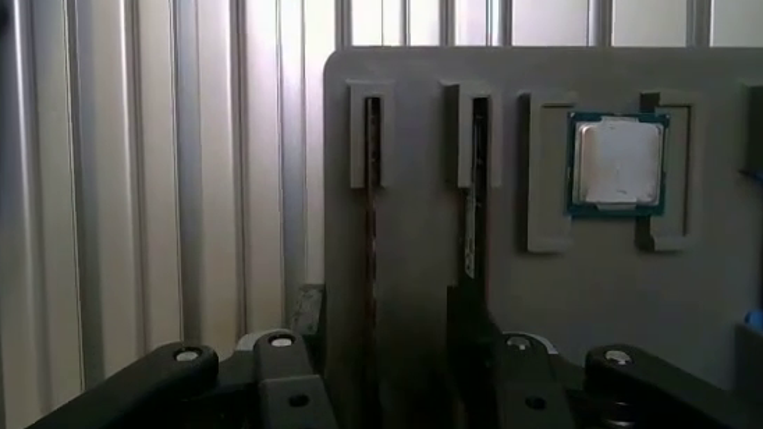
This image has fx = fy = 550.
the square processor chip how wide 3 cm.
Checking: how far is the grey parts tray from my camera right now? 21 cm.
